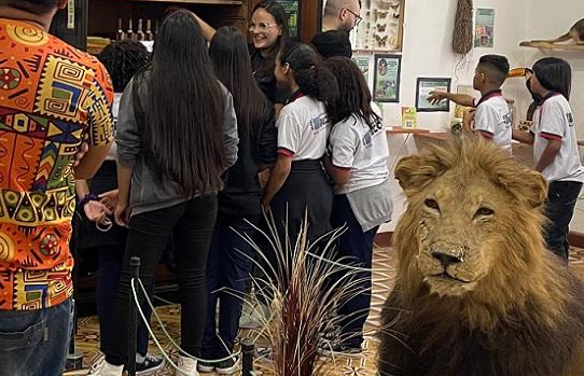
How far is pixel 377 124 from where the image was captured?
206 inches

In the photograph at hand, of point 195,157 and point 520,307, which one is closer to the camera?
point 520,307

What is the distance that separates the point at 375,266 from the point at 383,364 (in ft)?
14.2

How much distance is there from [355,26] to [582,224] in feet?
8.50

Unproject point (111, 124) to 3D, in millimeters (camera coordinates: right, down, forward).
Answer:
(-433, -152, 2542)

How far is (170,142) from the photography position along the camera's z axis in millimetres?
4310

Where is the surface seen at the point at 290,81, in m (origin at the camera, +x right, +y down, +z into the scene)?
(-0.01, -0.55, 5.52)

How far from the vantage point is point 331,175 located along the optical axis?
16.9 feet

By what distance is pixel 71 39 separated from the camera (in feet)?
18.2

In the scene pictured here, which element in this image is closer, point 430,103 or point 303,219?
point 303,219

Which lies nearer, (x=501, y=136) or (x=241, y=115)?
(x=241, y=115)

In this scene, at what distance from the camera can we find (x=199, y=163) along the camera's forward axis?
173 inches

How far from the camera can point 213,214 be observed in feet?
15.3

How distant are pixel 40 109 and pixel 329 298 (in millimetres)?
1287

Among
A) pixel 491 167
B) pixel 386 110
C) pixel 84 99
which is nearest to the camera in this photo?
pixel 84 99

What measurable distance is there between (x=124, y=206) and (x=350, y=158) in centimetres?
116

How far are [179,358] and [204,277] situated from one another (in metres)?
0.56

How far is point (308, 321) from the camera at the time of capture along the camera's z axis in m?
3.12

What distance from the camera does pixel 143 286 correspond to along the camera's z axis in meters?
4.41

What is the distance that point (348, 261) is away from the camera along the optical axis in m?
5.34

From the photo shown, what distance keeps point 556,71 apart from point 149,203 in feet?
10.3

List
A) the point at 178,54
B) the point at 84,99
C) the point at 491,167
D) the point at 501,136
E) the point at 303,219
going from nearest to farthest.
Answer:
the point at 84,99 < the point at 491,167 < the point at 178,54 < the point at 303,219 < the point at 501,136

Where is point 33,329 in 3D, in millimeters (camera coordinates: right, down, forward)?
(-596, 326, 2443)
